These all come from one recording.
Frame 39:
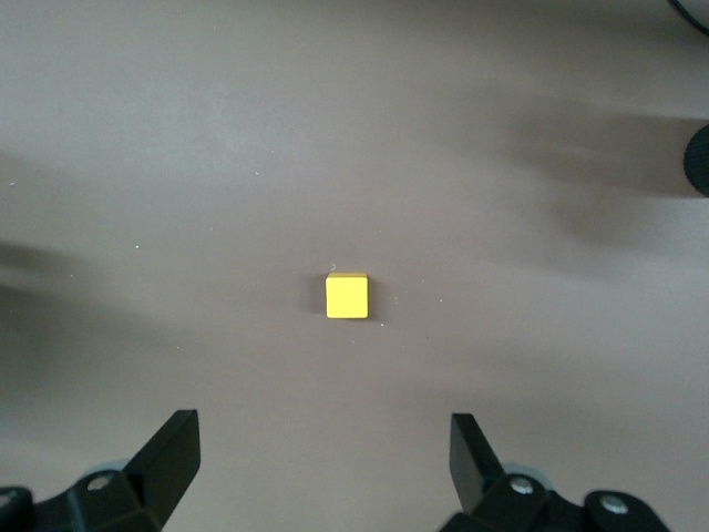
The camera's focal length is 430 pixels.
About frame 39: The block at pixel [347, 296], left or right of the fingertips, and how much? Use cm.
0.2 centimeters right
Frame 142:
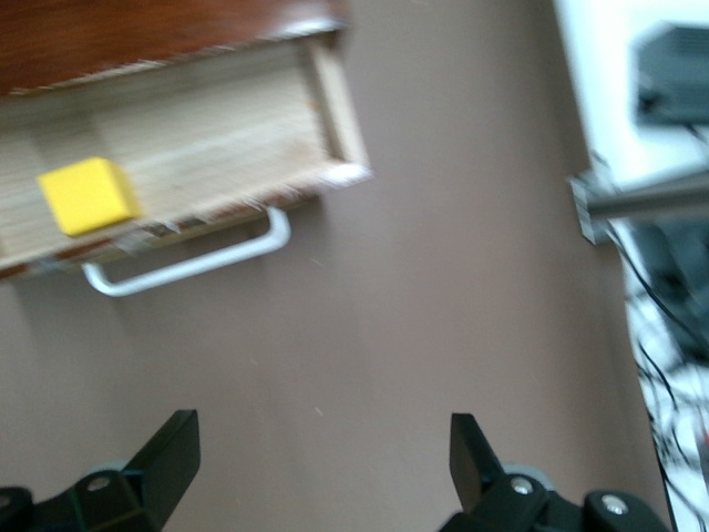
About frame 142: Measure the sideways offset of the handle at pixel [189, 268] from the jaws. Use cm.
16.6 centimeters left
